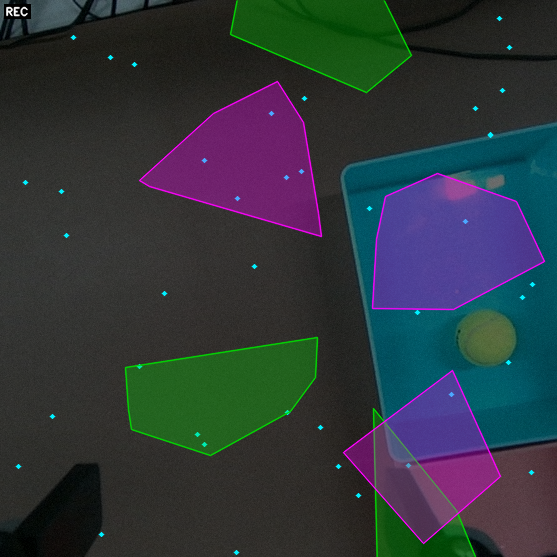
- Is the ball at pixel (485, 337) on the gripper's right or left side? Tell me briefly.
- Going by the photo, right.
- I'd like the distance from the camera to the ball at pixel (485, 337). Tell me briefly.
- Roughly 0.539 meters.
